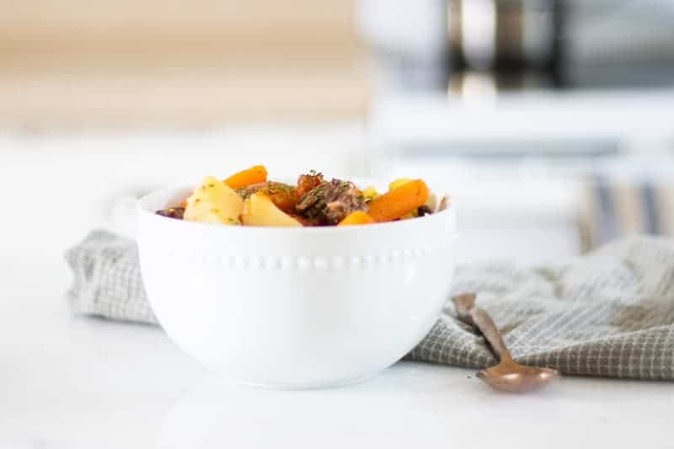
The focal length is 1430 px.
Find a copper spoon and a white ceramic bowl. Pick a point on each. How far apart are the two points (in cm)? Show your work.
Copper spoon: at (506, 364), depth ≈ 63.8 cm
White ceramic bowl: at (296, 294), depth ≈ 60.3 cm
Difference in the image plane ≈ 9.8 cm
Depth difference = 63.8 − 60.3 = 3.5 cm
Straight-line distance = √(difference in the image plane² + depth difference²) = √(9.8² + 3.5²) = 10.4 cm
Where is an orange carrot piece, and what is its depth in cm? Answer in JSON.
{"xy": [398, 201], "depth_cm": 64.2}
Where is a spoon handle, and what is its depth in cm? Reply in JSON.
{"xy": [482, 323], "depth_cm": 68.5}
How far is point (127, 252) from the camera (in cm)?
77.7
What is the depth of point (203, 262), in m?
0.610
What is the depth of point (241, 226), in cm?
60.3
